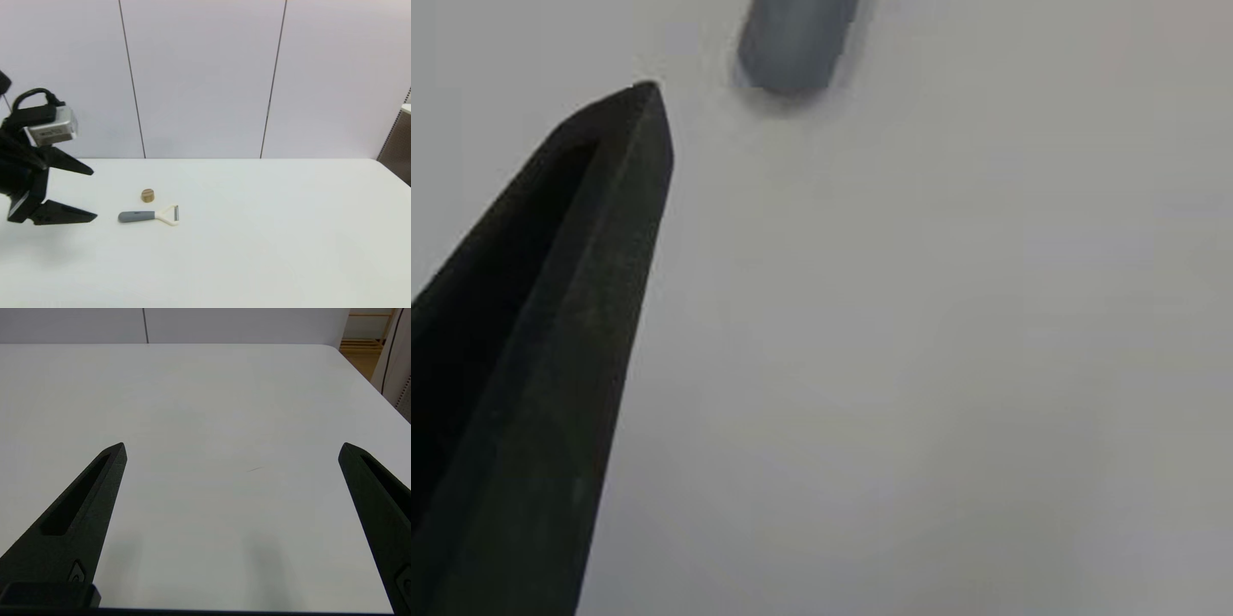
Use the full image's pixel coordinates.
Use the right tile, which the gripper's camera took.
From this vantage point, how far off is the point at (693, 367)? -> About 341mm.
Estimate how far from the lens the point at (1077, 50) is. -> About 302mm from the camera.
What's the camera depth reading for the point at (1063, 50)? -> Around 303mm.
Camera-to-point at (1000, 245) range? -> Its depth is about 312mm.
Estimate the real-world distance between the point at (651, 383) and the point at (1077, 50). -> About 136mm.
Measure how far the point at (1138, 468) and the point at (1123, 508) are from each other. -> Close to 10mm.
